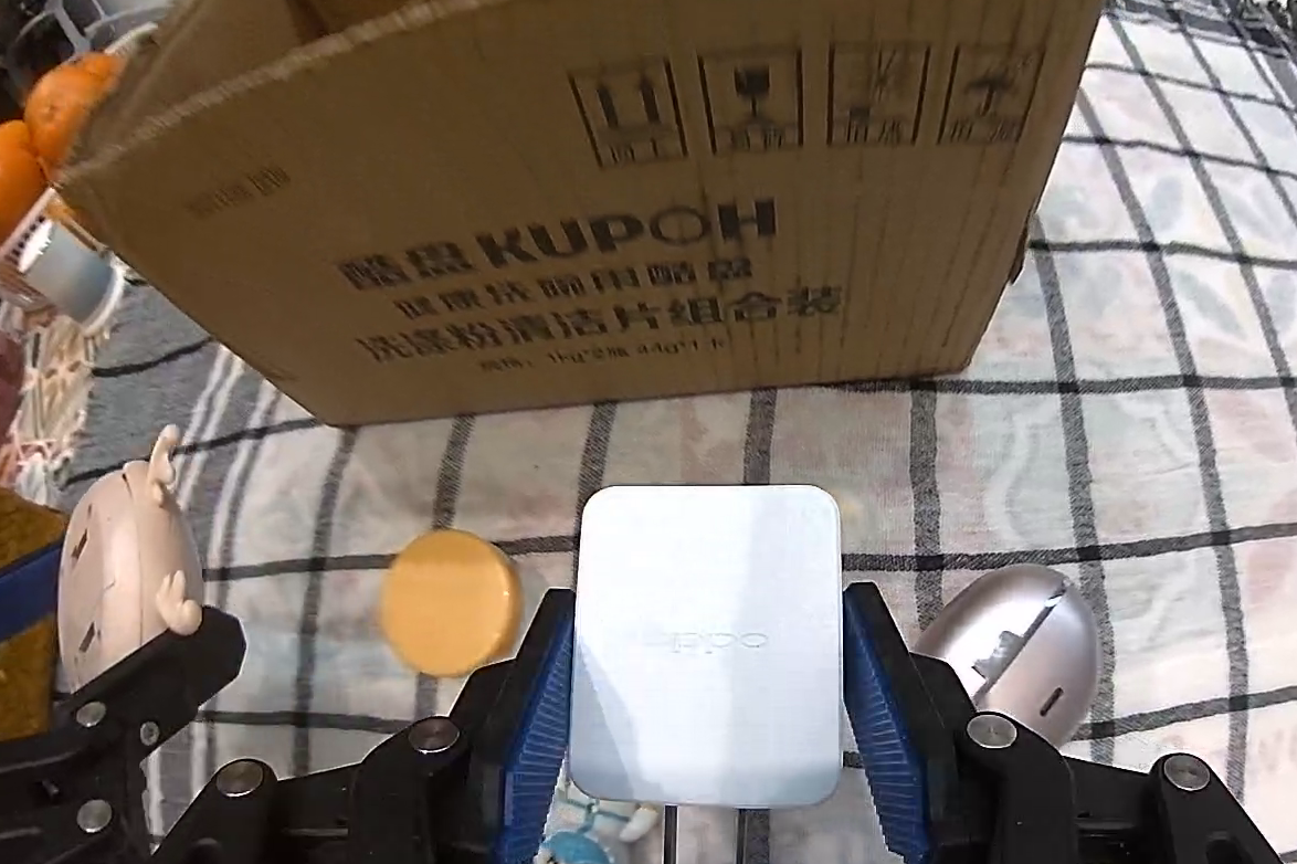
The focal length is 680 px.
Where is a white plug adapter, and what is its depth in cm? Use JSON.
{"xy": [706, 592], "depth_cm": 10.4}
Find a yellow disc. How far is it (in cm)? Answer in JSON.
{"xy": [449, 607], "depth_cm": 16.3}
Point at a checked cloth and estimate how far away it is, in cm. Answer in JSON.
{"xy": [1246, 398], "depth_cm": 19.4}
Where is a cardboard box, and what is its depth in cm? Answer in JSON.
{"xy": [687, 83], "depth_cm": 10.0}
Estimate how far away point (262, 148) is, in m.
0.101
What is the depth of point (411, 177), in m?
0.116
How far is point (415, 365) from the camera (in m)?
0.187
